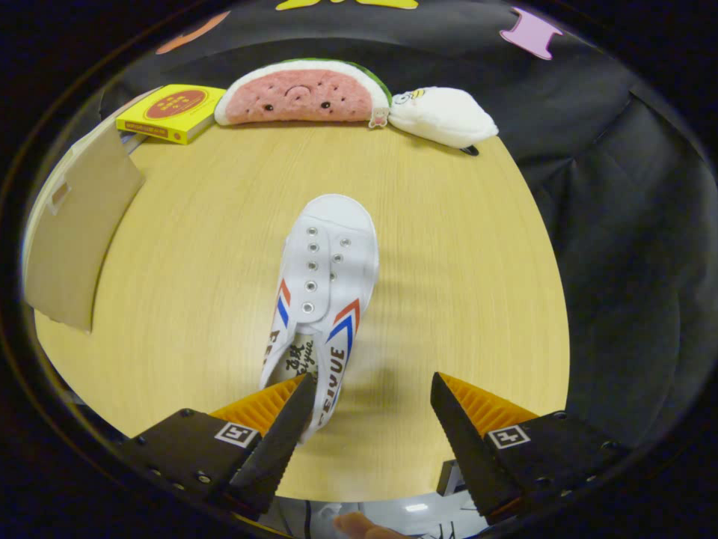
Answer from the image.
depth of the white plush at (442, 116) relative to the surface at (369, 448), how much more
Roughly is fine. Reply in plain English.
The depth of the white plush at (442, 116) exceeds that of the surface at (369, 448) by 13 cm.
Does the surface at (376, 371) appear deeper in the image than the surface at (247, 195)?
No.
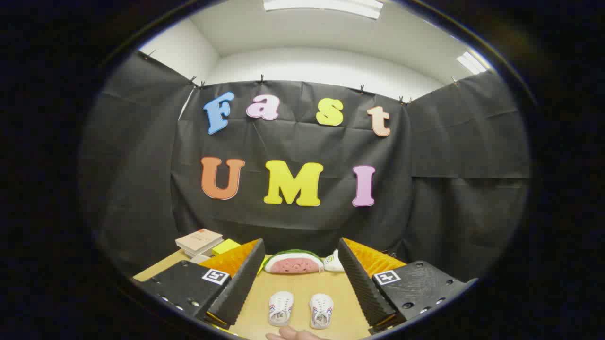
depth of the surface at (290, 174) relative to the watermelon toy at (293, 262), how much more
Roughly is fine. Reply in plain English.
The depth of the surface at (290, 174) exceeds that of the watermelon toy at (293, 262) by 31 cm.
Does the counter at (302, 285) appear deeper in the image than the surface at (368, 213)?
No.
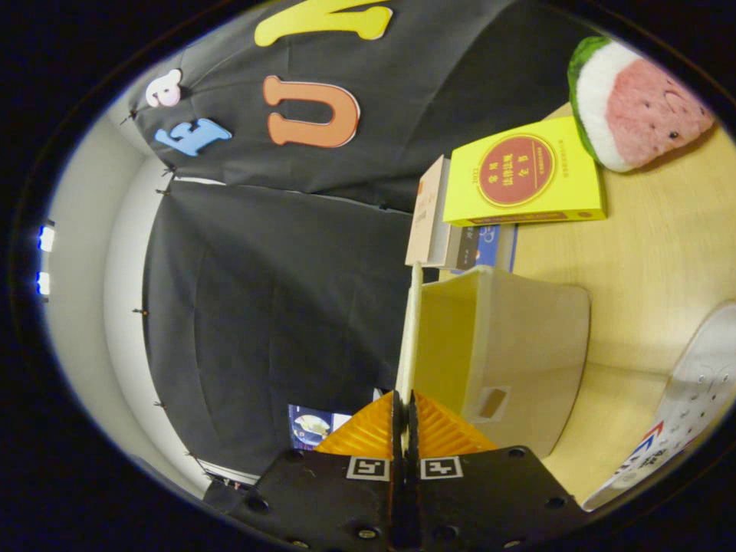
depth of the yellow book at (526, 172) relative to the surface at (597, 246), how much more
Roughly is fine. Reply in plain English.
The depth of the yellow book at (526, 172) exceeds that of the surface at (597, 246) by 6 cm.
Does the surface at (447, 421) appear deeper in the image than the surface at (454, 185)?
No.
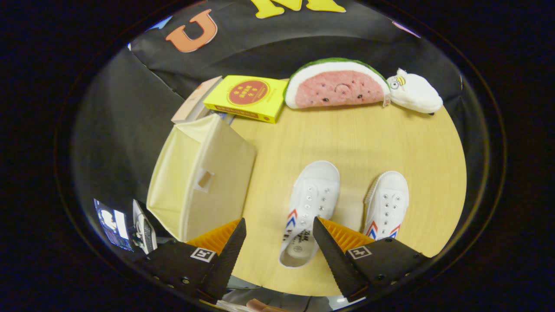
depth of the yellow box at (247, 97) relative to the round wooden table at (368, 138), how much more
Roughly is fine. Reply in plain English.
The depth of the yellow box at (247, 97) exceeds that of the round wooden table at (368, 138) by 9 cm.
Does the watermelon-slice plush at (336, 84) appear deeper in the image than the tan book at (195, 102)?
No.
